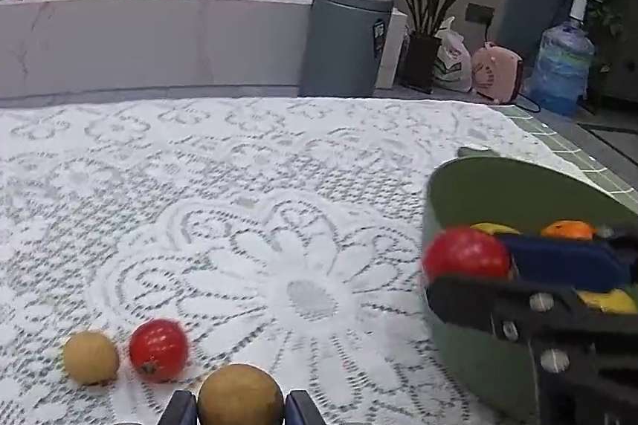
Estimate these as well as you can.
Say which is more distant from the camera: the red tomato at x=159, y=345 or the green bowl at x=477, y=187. green bowl
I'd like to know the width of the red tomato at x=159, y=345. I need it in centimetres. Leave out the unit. 2.9
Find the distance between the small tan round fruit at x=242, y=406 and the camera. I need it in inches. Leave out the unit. 5.8
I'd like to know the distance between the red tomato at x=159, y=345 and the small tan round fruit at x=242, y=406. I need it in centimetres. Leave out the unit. 11.8
